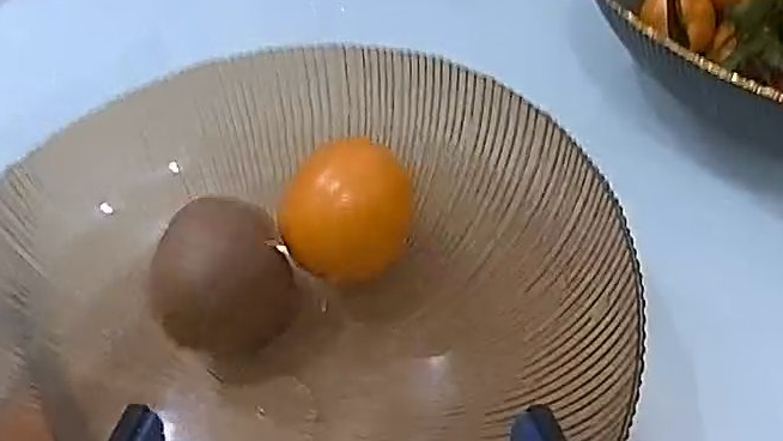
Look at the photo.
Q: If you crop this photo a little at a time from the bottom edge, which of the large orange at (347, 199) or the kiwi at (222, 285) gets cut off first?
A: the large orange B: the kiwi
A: B
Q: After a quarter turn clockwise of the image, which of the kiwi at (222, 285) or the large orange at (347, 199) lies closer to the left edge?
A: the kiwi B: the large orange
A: A
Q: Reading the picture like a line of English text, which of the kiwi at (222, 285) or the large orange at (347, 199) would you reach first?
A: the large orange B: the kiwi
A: B
